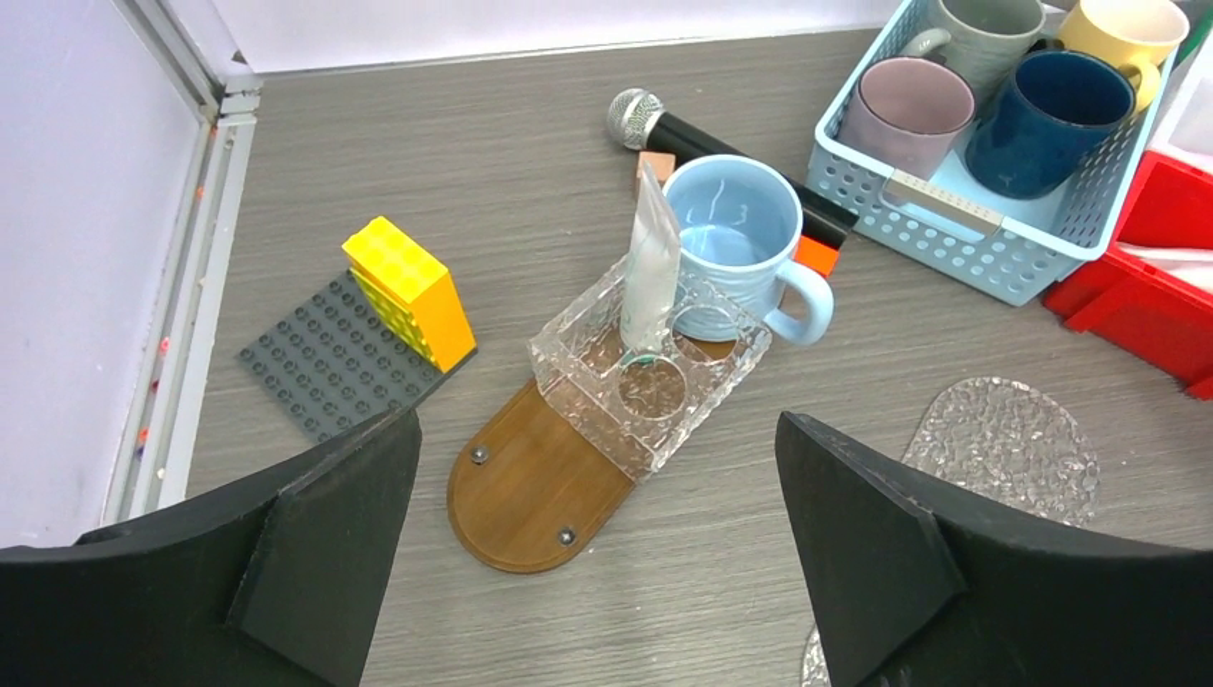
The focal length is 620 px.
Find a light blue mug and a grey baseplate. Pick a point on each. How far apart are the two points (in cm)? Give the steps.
Light blue mug: pixel (734, 201), depth ≈ 43.7 cm
Grey baseplate: pixel (339, 371), depth ≈ 44.8 cm
Gap across the image ≈ 30.9 cm
Depth gap = 44.8 − 43.7 = 1.1 cm
Straight-line distance = √(gap across the image² + depth gap²) = √(30.9² + 1.1²) = 30.9 cm
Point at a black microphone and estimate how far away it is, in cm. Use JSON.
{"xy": [645, 129], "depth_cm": 52.3}
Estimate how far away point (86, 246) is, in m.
0.47
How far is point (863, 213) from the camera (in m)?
0.49
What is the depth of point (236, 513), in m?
0.08
